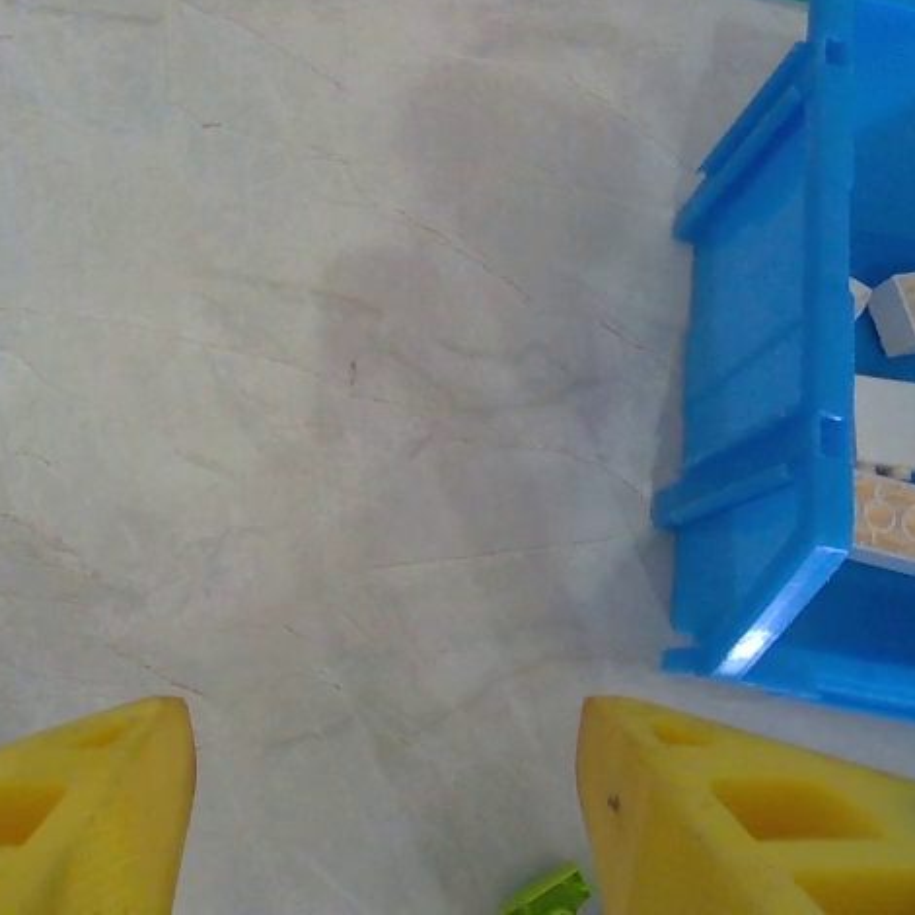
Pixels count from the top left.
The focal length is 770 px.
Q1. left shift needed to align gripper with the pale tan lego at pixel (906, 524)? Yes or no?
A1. no

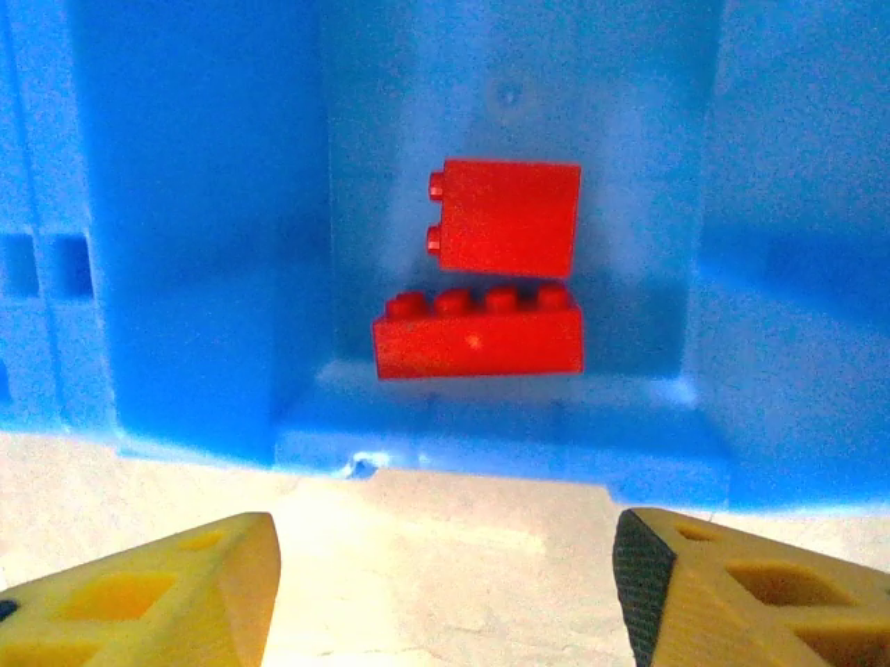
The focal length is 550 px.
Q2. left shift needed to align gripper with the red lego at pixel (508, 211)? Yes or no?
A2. no

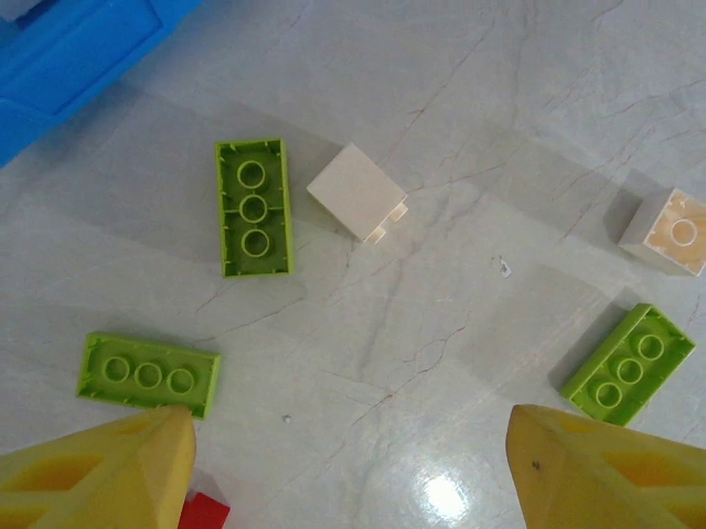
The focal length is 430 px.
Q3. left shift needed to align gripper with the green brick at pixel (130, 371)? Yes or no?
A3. yes

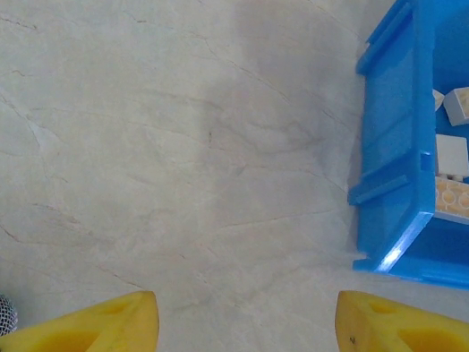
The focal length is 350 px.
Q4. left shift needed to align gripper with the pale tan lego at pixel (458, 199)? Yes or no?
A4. no

